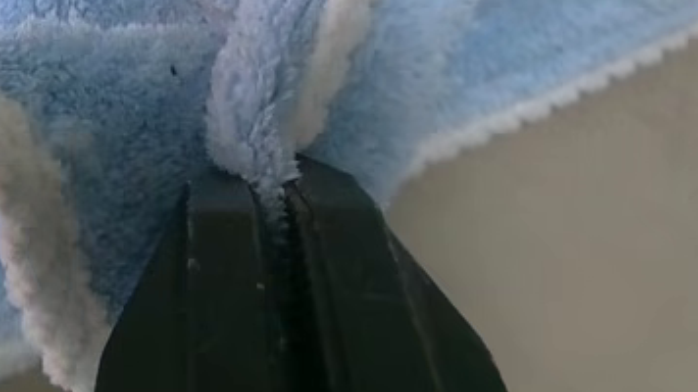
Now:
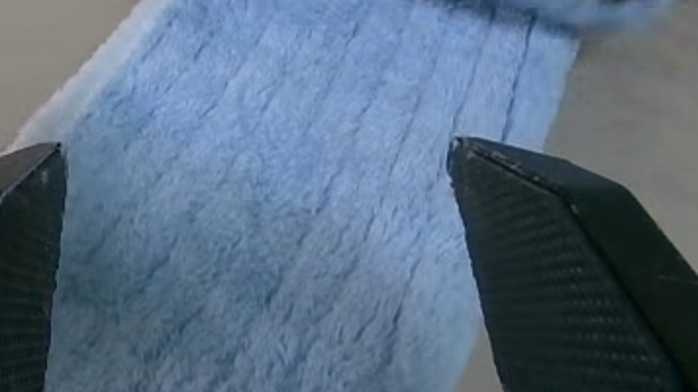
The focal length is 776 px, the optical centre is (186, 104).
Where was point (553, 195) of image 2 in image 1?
on the gripper
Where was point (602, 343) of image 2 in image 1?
on the gripper
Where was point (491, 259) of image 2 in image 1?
on the gripper
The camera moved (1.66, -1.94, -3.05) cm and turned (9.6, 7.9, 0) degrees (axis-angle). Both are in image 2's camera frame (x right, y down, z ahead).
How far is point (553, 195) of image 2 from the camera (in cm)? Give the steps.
Same point in image 1: it moves with the camera, so can't triangulate
Depth ≈ 7.8 cm
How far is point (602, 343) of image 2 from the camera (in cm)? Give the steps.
Same point in image 1: it moves with the camera, so can't triangulate
Depth ≈ 6.8 cm
